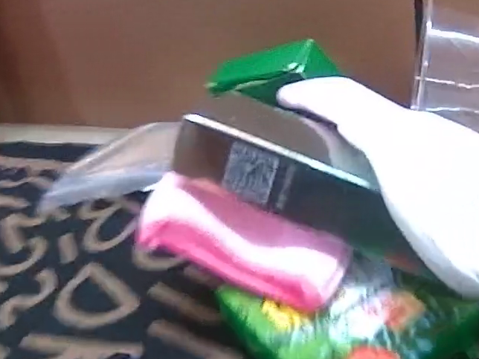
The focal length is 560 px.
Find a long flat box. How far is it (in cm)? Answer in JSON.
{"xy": [283, 181], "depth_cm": 16.5}
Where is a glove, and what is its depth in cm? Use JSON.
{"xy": [469, 189], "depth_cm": 14.9}
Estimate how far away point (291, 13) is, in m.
0.27
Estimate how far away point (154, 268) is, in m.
0.22
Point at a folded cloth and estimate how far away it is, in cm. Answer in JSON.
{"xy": [246, 241], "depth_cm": 17.2}
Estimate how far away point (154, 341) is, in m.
0.19
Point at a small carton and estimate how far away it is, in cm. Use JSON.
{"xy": [276, 66], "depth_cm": 23.5}
